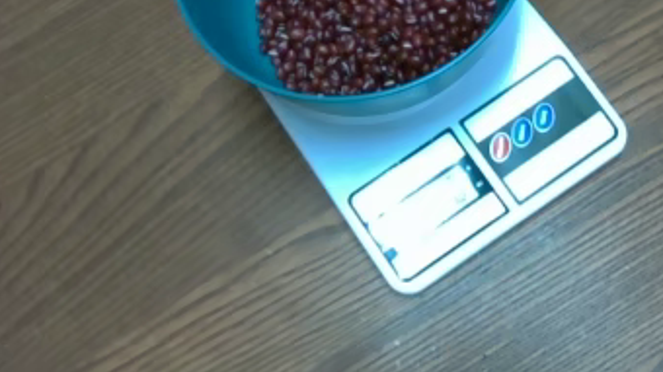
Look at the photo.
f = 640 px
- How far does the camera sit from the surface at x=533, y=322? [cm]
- 32.3 cm
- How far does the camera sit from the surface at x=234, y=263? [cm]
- 37.1 cm
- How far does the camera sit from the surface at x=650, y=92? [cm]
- 34.0 cm
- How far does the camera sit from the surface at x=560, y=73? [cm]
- 33.4 cm
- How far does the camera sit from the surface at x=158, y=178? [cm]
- 39.6 cm
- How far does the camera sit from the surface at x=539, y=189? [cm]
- 32.7 cm
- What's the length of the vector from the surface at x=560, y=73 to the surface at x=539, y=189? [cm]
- 6.6 cm
